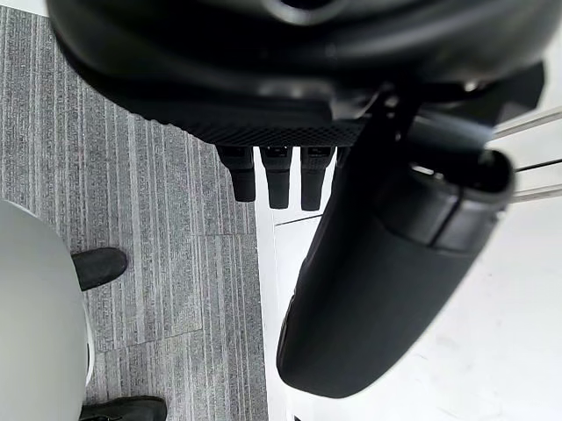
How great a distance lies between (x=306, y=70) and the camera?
0.143ft

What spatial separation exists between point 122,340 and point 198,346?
15.1 centimetres

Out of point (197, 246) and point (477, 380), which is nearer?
point (477, 380)

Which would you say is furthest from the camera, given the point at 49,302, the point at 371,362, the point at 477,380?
the point at 477,380

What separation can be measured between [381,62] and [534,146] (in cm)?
28.2

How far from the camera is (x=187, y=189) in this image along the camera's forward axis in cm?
60.1

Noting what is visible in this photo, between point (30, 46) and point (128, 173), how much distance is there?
281 millimetres

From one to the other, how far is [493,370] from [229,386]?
1.786 feet

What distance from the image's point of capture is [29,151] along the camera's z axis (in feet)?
1.504

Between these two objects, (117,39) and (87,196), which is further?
(87,196)

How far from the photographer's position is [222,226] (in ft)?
2.093

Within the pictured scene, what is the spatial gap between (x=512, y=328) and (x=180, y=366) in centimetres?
58.3

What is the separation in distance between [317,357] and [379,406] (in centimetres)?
40.5

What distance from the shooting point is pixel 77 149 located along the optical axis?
49.7 centimetres

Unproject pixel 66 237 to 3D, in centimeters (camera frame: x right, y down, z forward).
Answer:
(-41.6, 2.7, 47.6)

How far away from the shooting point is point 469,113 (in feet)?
0.148

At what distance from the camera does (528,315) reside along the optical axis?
0.239 meters

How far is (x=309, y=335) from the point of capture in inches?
2.49

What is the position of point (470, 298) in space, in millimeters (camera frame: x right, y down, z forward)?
(189, 82, 279)

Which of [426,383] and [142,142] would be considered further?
[142,142]

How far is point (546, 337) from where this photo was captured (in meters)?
0.228

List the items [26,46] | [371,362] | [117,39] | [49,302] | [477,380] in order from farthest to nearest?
[26,46] → [477,380] → [49,302] → [371,362] → [117,39]

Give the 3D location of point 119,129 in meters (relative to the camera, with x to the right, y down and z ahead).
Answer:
(-0.358, -0.192, 0.539)
